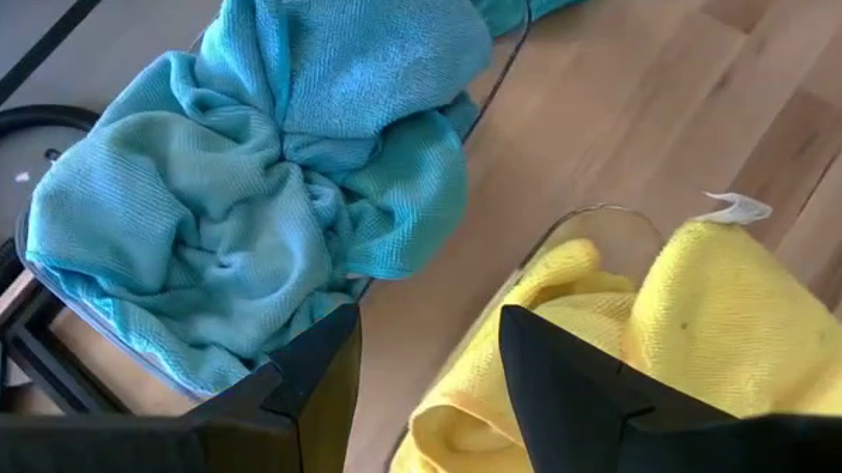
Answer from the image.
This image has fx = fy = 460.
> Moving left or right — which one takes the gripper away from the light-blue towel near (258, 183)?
right
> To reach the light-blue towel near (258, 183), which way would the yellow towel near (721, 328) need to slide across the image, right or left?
left
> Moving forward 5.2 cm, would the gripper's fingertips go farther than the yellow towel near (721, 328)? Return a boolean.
False
